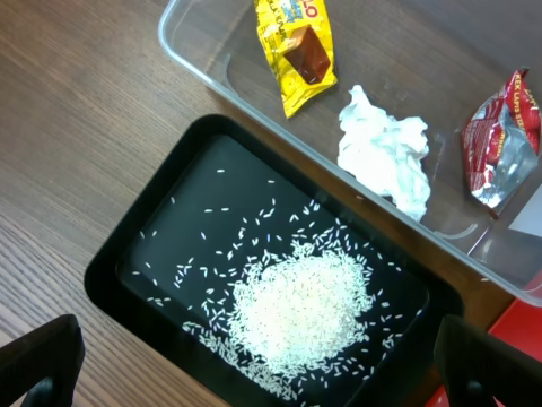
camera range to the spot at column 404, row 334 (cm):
33.6
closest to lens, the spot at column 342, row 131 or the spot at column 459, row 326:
spot at column 459, row 326
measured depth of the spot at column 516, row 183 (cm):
29.4
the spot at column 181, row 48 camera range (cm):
32.8
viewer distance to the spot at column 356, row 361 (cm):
33.6
